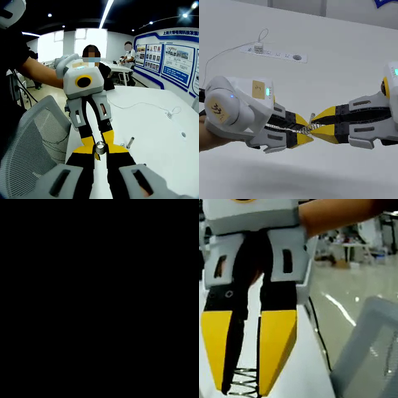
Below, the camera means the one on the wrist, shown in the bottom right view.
* **nearer item, the surface at (361, 249) vs the surface at (239, 229):** The surface at (239, 229)
* **3D dist the surface at (333, 307) to the surface at (278, 265):** 256.2 cm
* **Distance (the surface at (361, 249), the surface at (300, 233)):** 565.4 cm
* **the surface at (278, 265) depth estimate:** 12.6 cm
* **the surface at (333, 307) to the surface at (223, 210) depth separation:** 250.6 cm
* **the surface at (276, 261) observed depth:** 12.8 cm
* **Distance (the surface at (223, 210), the surface at (276, 261)):** 5.9 cm
